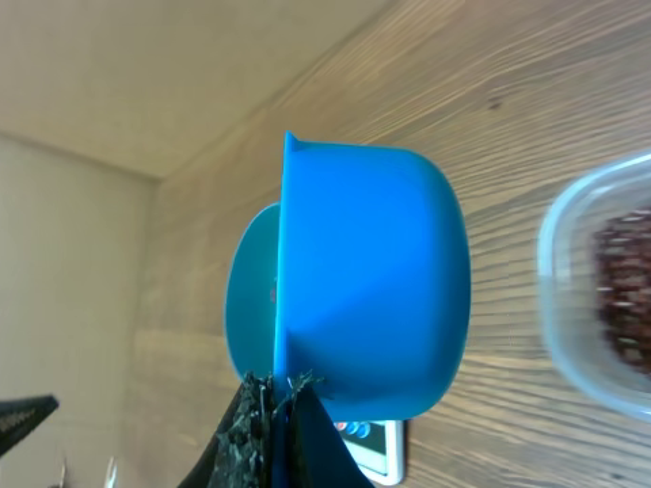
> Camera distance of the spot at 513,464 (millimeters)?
298 millimeters
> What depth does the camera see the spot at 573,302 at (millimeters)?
234 millimeters
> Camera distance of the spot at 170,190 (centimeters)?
102.3 centimeters
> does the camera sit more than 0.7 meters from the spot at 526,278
no
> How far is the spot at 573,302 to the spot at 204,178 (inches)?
29.3 inches
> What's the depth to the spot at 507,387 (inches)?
12.2 inches
